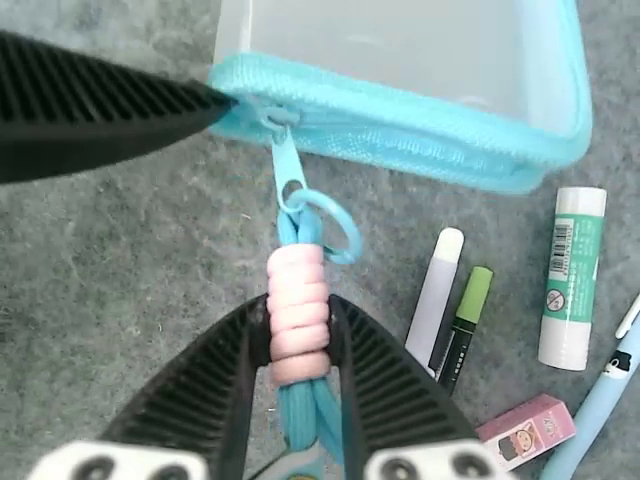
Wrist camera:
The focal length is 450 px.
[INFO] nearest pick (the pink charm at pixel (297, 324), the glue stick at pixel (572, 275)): The pink charm.
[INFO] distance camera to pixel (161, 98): 111 millimetres.
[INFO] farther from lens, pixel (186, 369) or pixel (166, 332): Pixel (166, 332).
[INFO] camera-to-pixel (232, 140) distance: 202 millimetres.
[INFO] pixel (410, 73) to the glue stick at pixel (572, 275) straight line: 117 millimetres.
